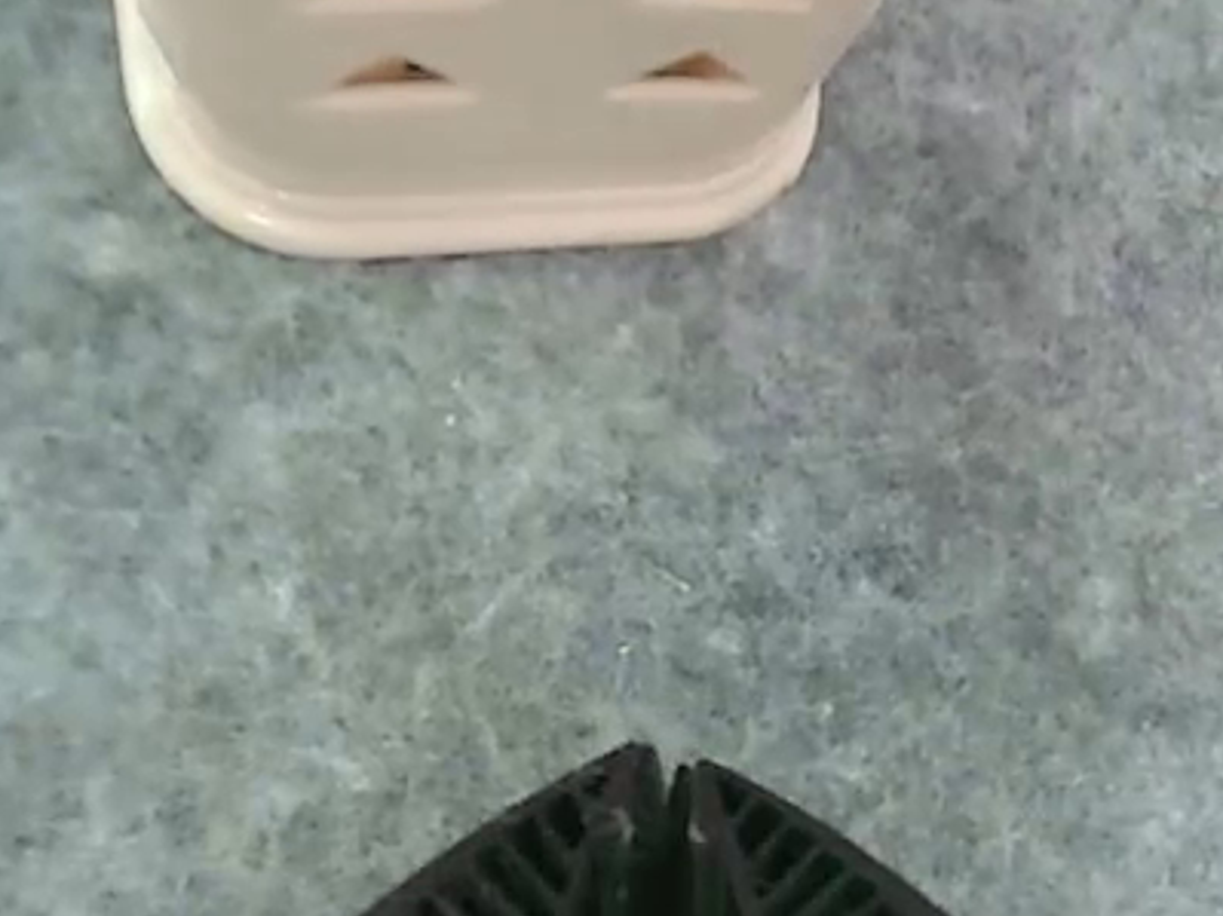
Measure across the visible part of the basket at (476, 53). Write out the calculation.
Real size ≈ 7.3 cm
Opposite edges: (121, 47), (850, 47)
Size in pixels = 850 - 121 = 729 px
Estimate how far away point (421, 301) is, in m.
0.144
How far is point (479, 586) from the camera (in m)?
0.141
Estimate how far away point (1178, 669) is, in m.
0.163
